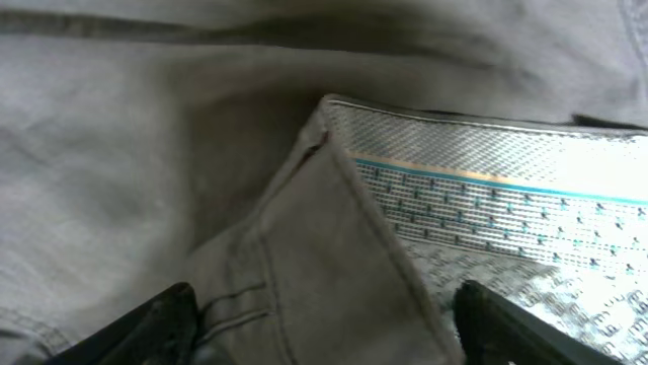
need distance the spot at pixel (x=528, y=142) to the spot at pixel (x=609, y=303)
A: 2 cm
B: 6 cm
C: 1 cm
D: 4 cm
B
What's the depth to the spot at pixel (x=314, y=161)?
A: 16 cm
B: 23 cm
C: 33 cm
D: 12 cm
D
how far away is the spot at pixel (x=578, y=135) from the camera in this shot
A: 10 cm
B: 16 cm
A
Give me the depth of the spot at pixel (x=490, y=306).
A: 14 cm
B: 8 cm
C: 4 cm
B
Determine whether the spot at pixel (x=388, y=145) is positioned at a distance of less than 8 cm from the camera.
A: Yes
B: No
B
